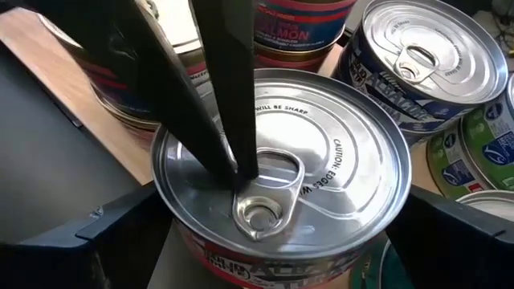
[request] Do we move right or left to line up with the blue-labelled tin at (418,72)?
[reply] right
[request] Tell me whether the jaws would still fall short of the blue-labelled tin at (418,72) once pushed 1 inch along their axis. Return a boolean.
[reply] true
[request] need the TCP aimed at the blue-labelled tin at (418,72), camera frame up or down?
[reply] up
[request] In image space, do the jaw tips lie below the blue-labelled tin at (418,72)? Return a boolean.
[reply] true
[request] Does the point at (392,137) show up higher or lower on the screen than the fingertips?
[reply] higher
